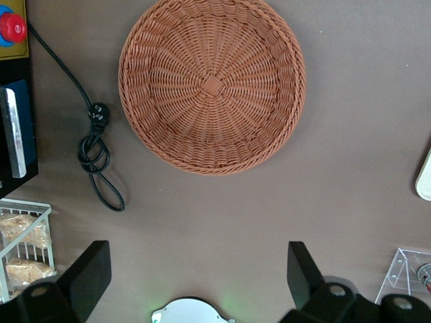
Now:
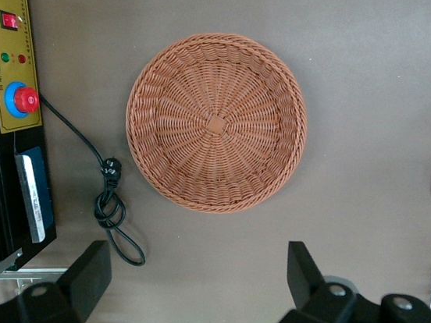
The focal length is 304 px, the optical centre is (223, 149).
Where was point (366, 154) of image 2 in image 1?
[356, 139]
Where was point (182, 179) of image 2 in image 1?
[170, 135]
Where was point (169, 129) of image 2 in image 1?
[163, 83]
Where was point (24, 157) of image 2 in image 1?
[8, 90]
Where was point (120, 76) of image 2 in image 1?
[118, 16]
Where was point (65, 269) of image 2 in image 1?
[45, 204]
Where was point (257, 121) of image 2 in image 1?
[254, 88]
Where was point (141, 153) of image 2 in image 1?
[131, 103]
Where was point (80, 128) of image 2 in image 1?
[70, 66]
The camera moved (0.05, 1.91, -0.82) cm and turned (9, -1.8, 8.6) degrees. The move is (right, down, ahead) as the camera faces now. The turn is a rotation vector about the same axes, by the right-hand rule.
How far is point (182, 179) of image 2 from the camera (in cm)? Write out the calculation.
Match in image 1: (170, 135)
Lens distortion: small
With the camera's turn undone = (170, 135) rotated by (-9, 1.8, -8.6) degrees = (182, 190)
Disparity in y = 190 − 179 = 11 px
Pixels from centre = 190 − 149 = 41 px
Depth = (focal length × move down − pixels from centre × move ahead) / disparity = (304 × 1.91 − 41 × (-0.82)) / 11 = (580.64 − (-33.62)) / 11 = 614.26 / 11 = 55.8 cm
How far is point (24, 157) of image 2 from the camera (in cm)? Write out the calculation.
Match in image 1: (8, 90)
Lens distortion: small
With the camera's turn undone = (8, 90) rotated by (-9, 1.8, -8.6) degrees = (21, 170)
Disparity in y = 170 − 157 = 13 px
Pixels from centre = 170 − 149 = 21 px
Depth = (focal length × move down − pixels from centre × move ahead) / disparity = (304 × 1.91 − 21 × (-0.82)) / 13 = (580.64 − (-17.22)) / 13 = 597.86 / 13 = 46.0 cm
